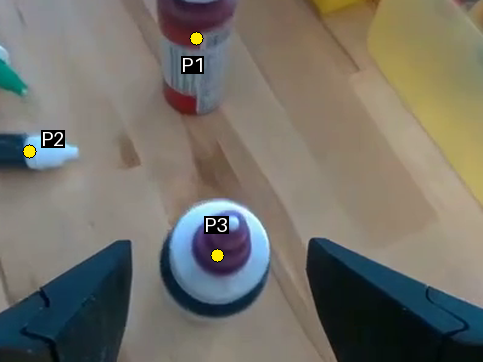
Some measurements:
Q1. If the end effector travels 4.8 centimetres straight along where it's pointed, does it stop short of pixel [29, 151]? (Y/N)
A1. Y

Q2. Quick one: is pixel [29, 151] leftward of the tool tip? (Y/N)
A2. Y

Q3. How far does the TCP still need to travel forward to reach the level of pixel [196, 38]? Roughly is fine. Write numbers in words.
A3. eight centimetres

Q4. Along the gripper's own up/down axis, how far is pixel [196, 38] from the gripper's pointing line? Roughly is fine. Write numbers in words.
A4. up: six centimetres

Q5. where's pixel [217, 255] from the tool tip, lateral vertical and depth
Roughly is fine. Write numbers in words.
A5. left: zero centimetres / up: one centimetre / back: one centimetre

